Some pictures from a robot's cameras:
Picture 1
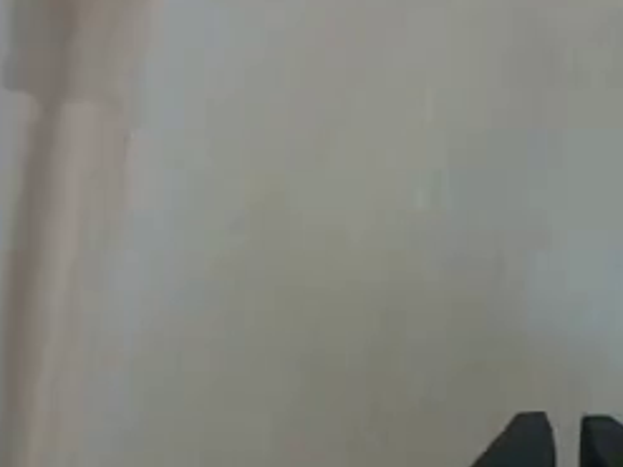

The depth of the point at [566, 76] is 13.2 cm.
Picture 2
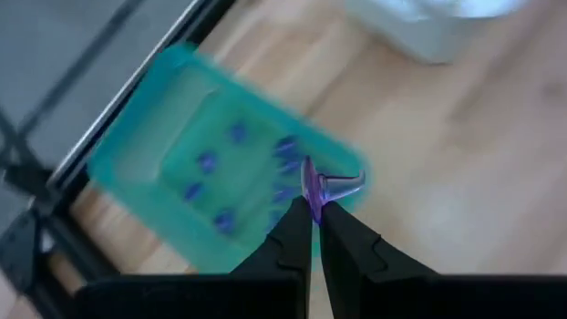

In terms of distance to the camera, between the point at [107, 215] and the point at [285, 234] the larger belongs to the point at [107, 215].
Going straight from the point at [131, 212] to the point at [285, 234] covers 26.4 cm.
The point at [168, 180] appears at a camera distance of 28.7 cm.
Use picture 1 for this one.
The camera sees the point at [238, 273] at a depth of 13.6 cm.
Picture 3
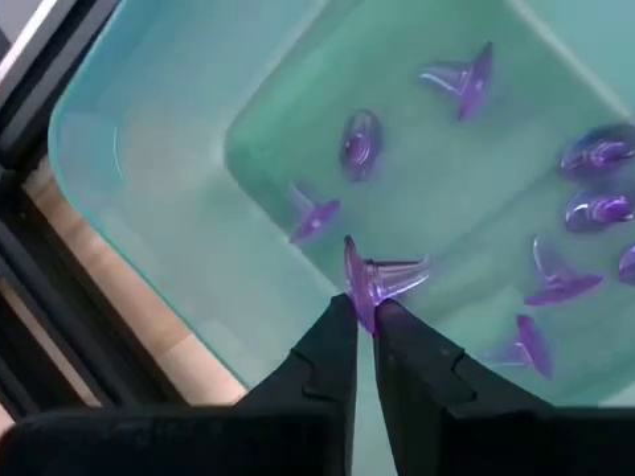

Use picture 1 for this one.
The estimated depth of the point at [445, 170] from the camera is 13.3 cm.
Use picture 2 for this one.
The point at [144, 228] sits 28.8 cm from the camera.
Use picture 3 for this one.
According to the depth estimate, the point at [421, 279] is 15.5 cm from the camera.
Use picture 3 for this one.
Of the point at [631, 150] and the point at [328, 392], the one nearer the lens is the point at [328, 392].
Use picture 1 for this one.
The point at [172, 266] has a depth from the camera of 13.8 cm.
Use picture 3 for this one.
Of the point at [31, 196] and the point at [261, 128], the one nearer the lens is the point at [261, 128].
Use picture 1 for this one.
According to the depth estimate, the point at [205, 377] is 13.4 cm from the camera.
